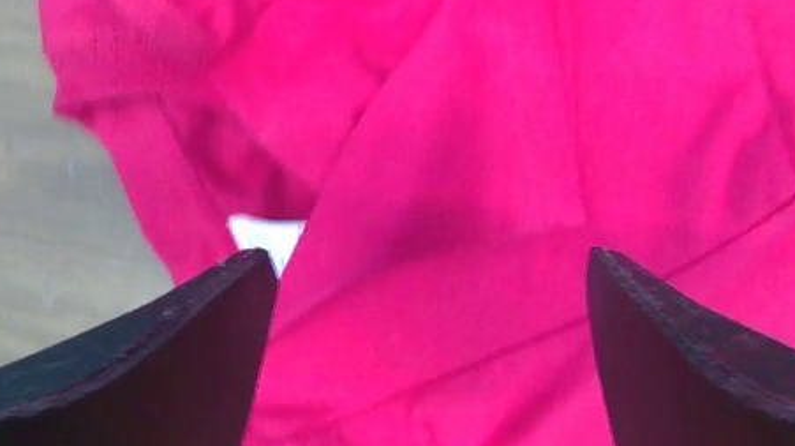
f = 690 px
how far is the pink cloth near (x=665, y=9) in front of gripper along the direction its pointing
0.103 m along the approach axis.

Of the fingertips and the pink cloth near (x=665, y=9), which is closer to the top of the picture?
The pink cloth near (x=665, y=9) is nearer the top of the picture than the fingertips.

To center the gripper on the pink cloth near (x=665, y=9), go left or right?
Right, I think.

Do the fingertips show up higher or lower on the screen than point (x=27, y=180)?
In the picture, the fingertips appear lower than point (x=27, y=180).

